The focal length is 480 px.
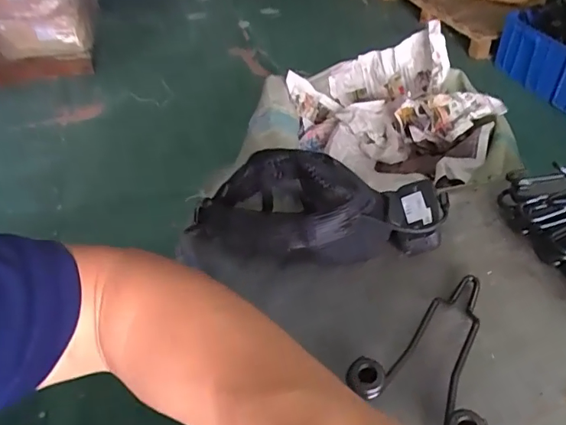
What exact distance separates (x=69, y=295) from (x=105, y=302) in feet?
0.062

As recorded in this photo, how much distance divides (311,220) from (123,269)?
0.273 meters

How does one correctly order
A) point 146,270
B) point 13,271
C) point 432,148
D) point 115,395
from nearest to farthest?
point 13,271 → point 146,270 → point 432,148 → point 115,395

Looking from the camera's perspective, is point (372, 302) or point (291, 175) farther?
point (291, 175)

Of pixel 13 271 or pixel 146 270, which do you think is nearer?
pixel 13 271

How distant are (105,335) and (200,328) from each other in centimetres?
5.2

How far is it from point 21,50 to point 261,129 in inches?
71.84

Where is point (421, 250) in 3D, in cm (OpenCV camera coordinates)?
(16.3, 4.5, 54.7)

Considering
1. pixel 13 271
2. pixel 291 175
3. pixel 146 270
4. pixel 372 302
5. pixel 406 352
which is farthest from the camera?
pixel 291 175

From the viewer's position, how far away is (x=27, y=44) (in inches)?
88.41

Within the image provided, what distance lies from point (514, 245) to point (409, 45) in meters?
0.700

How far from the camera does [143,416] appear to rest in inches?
50.59

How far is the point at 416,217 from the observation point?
22.24 inches

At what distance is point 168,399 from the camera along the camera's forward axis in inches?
10.55

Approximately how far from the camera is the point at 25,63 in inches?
98.41

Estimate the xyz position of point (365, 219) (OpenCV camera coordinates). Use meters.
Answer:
(0.095, 0.008, 0.540)

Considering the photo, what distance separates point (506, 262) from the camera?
55.0 cm

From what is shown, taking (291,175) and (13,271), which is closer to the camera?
(13,271)

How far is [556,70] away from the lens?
245.6 centimetres

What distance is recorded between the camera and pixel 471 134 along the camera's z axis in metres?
0.887

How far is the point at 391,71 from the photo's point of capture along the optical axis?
115.2cm

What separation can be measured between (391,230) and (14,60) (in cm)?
249.4

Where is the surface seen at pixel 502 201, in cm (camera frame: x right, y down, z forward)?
(29.5, -1.4, 62.0)
